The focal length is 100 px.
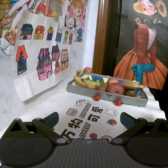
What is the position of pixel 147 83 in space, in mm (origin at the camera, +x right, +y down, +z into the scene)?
(650, -19, 835)

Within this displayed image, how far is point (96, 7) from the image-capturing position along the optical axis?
569 mm

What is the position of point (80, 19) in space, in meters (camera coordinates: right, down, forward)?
(-0.027, -0.396, 0.493)

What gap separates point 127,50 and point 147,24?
370mm

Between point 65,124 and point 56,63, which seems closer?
point 65,124

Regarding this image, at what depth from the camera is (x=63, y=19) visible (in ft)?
1.15

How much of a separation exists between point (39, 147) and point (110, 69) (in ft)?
3.07

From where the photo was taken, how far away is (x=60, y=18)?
12.70 inches

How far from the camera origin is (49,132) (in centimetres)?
6.8

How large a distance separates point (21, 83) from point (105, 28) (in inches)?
25.60

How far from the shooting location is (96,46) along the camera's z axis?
67.6cm

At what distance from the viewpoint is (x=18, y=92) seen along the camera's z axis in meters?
0.22

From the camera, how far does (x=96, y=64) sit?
719mm

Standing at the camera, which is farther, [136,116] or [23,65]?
[136,116]

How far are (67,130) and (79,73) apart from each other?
439 millimetres

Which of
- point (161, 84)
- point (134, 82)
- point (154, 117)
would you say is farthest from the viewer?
point (161, 84)

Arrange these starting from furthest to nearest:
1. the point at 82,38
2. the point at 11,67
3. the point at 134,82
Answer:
1. the point at 82,38
2. the point at 134,82
3. the point at 11,67

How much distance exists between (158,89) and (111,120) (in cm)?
91.9

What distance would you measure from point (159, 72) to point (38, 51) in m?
1.04

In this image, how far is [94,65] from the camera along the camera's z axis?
0.73m

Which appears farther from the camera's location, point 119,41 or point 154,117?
point 119,41

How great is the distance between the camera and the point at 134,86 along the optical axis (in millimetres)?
342

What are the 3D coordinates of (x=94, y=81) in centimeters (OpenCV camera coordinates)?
(6.4, -1.4, 57.2)
